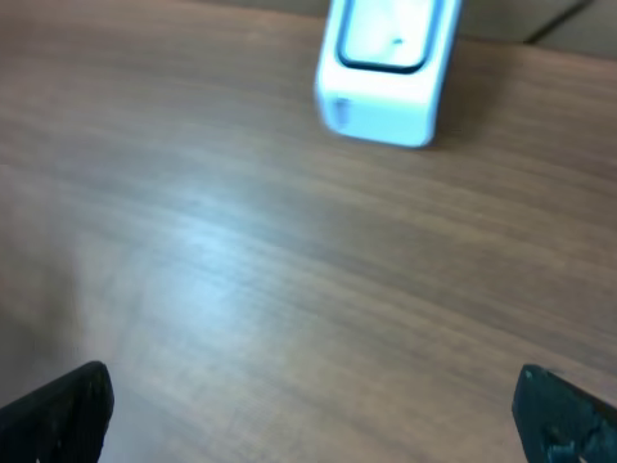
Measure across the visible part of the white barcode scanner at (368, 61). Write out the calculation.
Real size: about 9.3 cm
Edge pixels: (322, 52), (444, 76)
Size in pixels = sqrt((444 - 322)^2 + (76 - 52)^2) = 124 px
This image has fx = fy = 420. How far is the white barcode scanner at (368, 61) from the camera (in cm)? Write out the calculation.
Depth = focal length * real size / size in pixels = 420 * 9.3 / 124 = 31.5 cm
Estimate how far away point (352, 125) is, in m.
0.342
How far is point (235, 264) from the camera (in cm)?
35.2
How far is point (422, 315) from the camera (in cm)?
30.1
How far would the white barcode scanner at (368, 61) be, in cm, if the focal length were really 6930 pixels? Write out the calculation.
Depth = focal length * real size / size in pixels = 6930 * 9.3 / 124 = 519.8 cm
